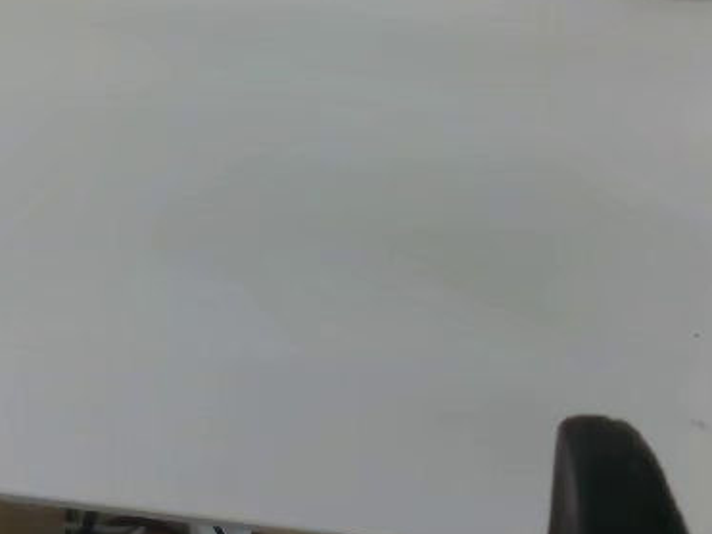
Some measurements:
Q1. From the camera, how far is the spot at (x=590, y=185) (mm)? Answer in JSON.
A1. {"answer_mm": 508}

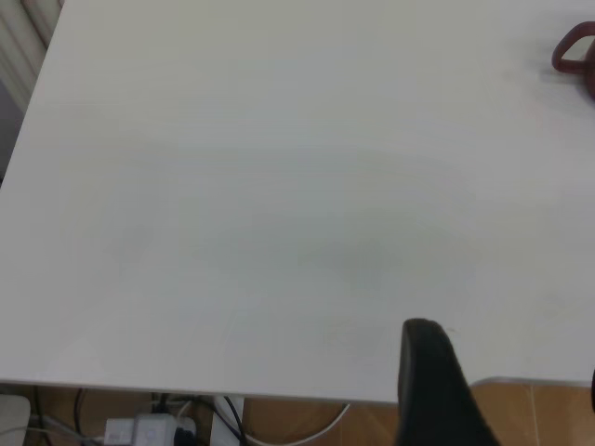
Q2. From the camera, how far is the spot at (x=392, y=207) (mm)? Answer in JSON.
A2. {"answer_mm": 519}

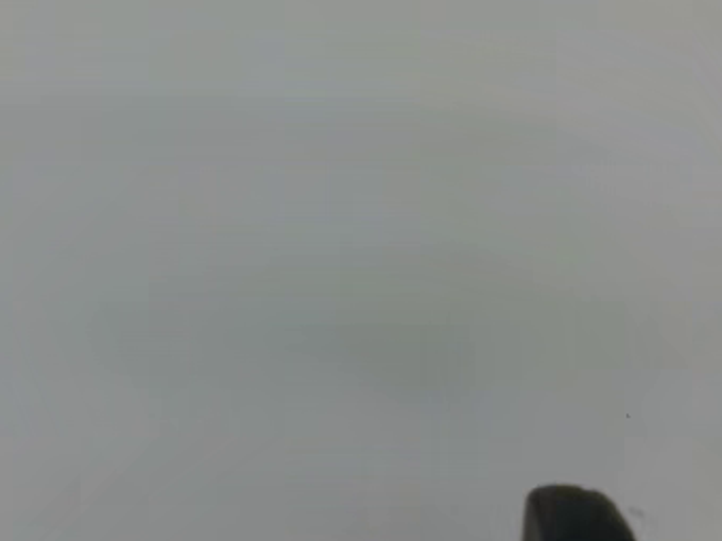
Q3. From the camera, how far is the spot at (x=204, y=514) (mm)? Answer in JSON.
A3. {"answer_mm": 469}

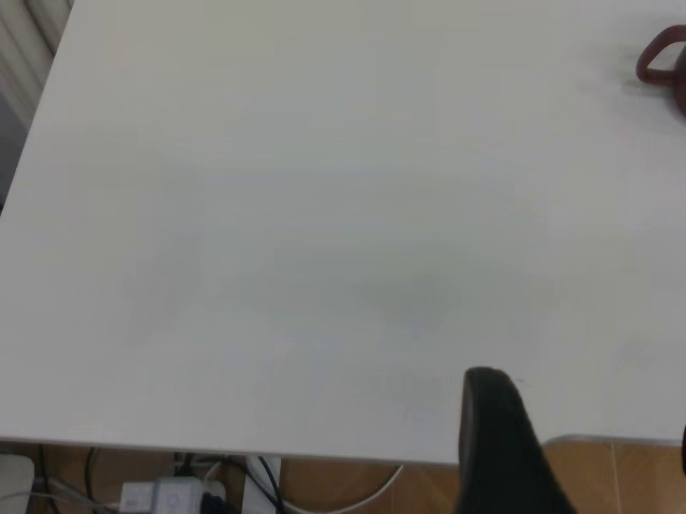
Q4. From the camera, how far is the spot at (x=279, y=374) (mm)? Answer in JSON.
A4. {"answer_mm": 474}

